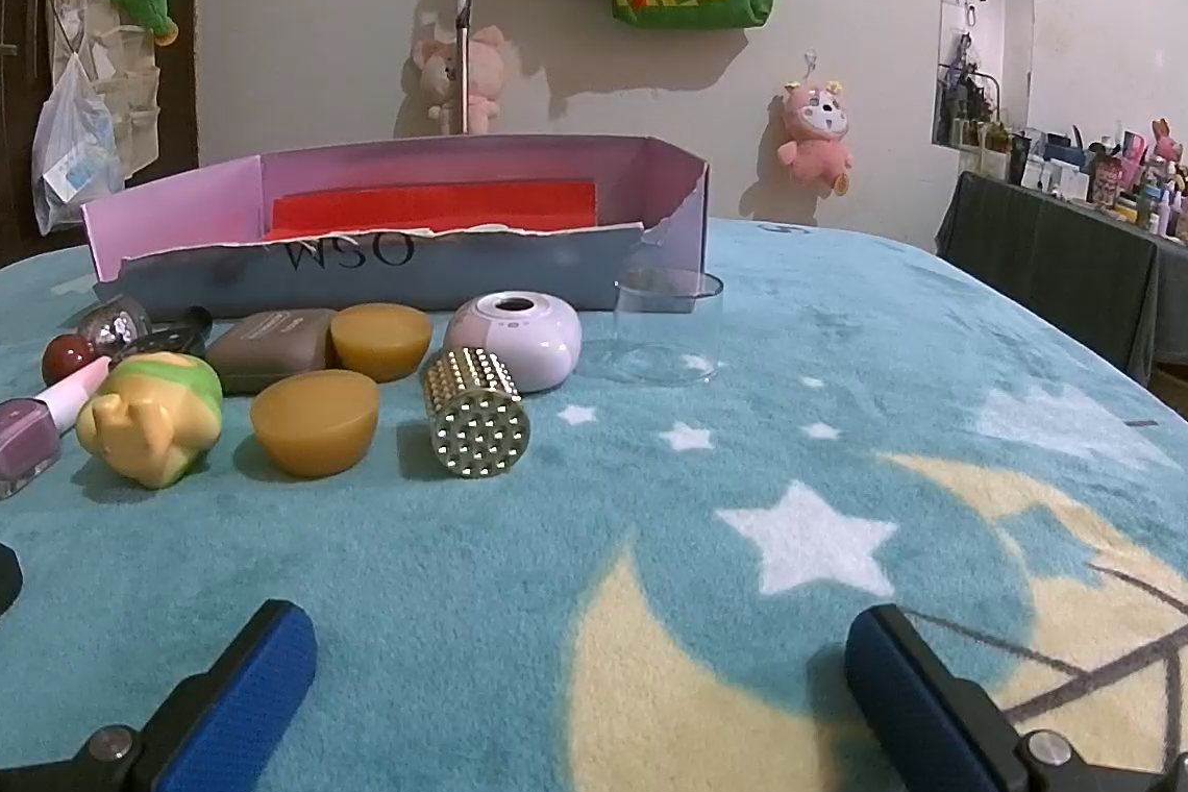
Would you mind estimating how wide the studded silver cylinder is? 23 millimeters
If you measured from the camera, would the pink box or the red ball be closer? the red ball
